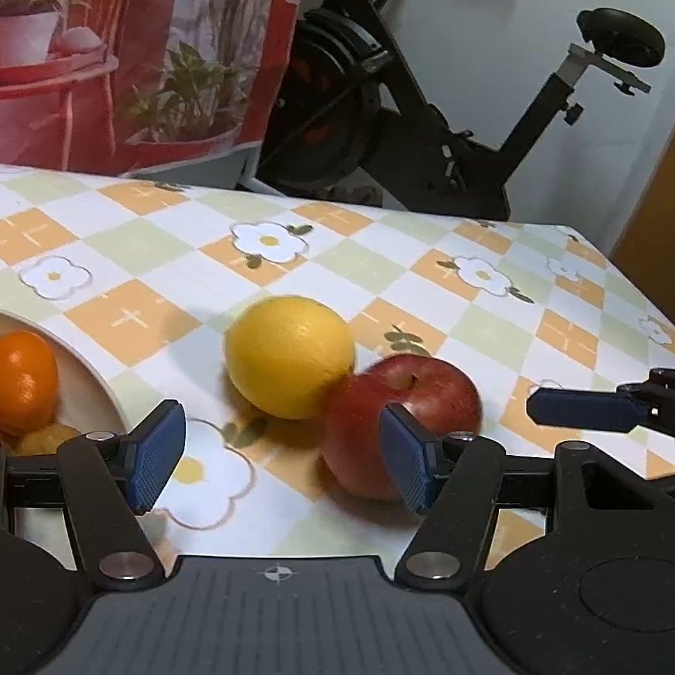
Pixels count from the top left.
The red apple at [426, 385] doesn't move, so does the exercise bike at [330, 125] have to travel farther from the camera or closer to the camera to get to it?
=> Closer
Moving the yellow lemon at [287, 348] horizontally to reach the red apple at [426, 385]: right or left?
=> Right
Tell me if the red apple at [426, 385] is up or down from the exercise bike at [330, 125] in this photo.
=> Down
Considering only the image's vertical axis, to reach the exercise bike at [330, 125], which way does the yellow lemon at [287, 348] need to move?
=> Up
